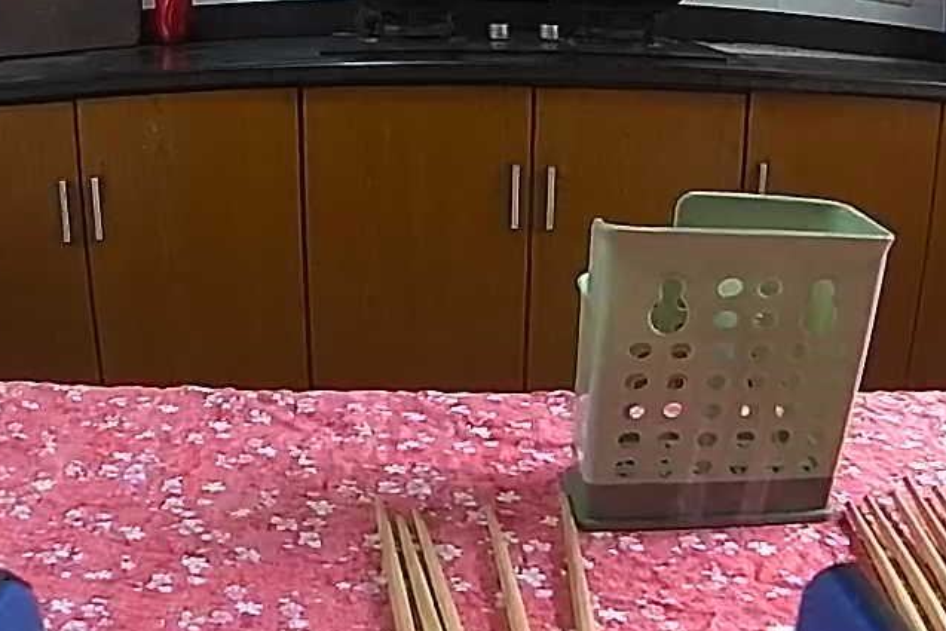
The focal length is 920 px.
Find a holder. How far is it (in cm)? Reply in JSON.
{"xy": [726, 368], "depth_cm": 37.7}
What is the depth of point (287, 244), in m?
1.509
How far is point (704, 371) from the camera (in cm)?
37.8
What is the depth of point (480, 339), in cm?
158.9
